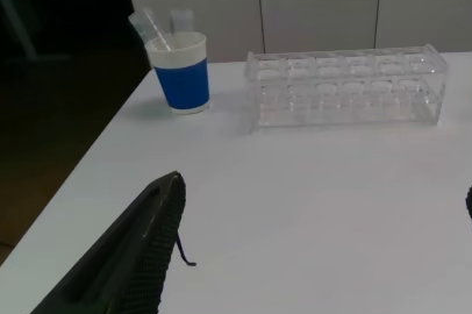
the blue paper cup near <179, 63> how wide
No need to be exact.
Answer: around 6 cm
